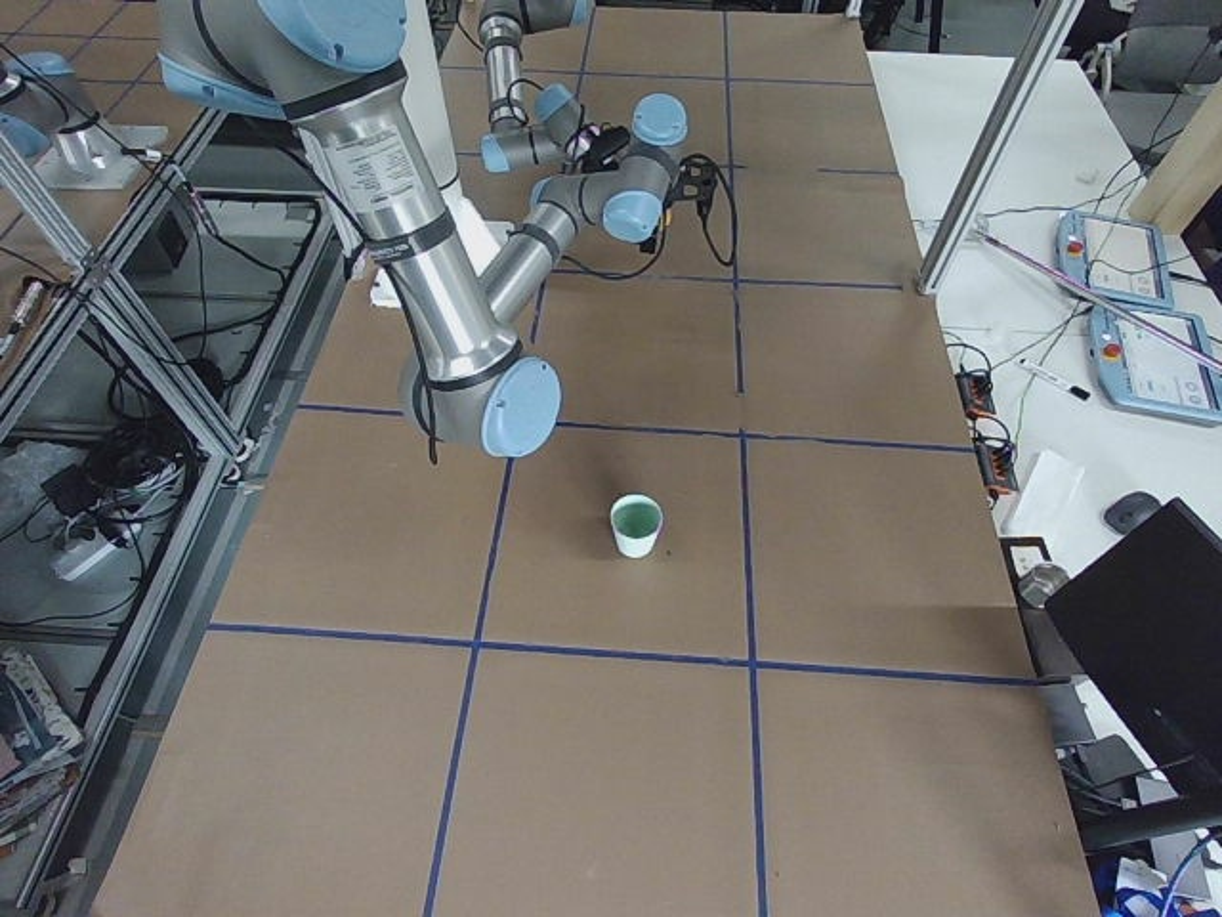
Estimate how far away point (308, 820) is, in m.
0.89
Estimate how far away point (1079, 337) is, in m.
1.51
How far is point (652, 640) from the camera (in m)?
1.03
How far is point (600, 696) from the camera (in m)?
0.98
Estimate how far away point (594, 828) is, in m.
0.89
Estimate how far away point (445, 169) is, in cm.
126.0
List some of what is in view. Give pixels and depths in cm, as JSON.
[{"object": "aluminium frame post", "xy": [1051, 33], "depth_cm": 101.4}, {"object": "black computer mouse", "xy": [1131, 509], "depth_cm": 122.3}, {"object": "stack of magazines", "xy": [41, 744], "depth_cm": 152.3}, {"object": "black laptop", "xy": [1144, 625], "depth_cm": 83.0}]
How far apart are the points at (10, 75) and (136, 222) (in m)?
0.34
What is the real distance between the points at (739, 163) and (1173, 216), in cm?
103.8
